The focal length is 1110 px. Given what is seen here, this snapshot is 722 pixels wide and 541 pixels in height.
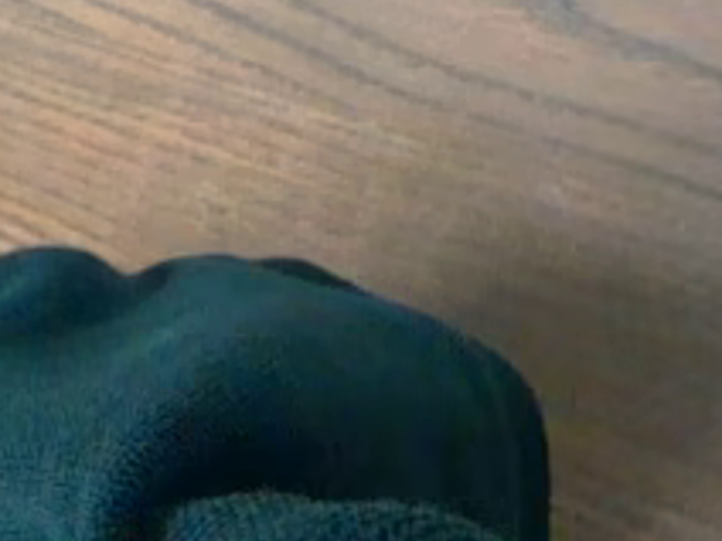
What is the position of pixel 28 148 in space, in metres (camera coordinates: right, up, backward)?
(-0.107, 0.040, -0.344)

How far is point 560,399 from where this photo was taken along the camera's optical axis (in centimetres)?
28.1

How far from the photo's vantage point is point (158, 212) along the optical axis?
1.065 feet

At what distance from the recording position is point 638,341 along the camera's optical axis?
284 mm

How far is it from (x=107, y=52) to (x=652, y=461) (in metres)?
0.20

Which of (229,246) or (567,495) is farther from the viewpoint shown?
(229,246)

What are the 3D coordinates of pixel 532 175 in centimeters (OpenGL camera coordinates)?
(4.4, 2.6, -30.8)

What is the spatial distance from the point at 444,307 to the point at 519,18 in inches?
3.59

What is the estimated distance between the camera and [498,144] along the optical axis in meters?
0.31

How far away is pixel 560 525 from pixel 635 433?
0.03 meters

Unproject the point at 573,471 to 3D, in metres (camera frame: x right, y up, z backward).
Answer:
(0.047, -0.046, -0.274)

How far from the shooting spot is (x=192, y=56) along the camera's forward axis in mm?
347

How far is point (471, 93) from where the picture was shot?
322 mm

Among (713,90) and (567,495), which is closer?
(567,495)

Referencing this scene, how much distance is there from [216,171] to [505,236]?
0.09m

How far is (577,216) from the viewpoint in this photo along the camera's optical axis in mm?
301

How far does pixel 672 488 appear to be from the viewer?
269 millimetres

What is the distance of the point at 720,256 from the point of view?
0.29 m

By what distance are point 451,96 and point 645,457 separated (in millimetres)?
112

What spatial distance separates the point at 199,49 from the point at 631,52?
0.13 metres
